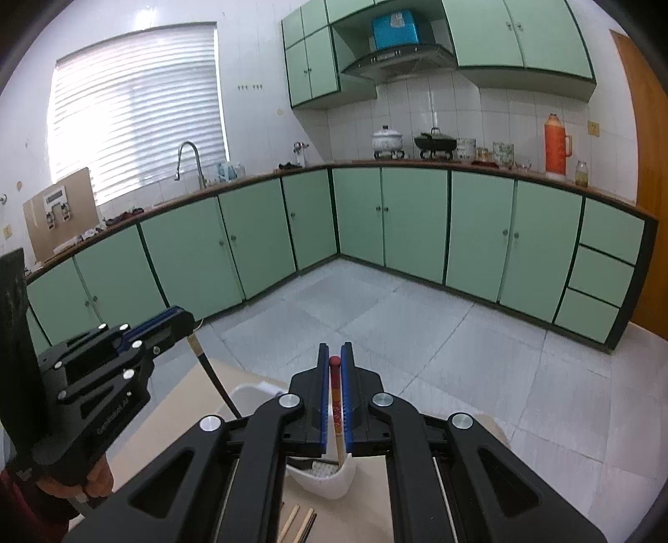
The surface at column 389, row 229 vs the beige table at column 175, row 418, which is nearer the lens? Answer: beige table at column 175, row 418
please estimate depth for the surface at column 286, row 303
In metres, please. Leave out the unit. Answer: 1.591
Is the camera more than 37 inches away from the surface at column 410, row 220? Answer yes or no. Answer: Yes.
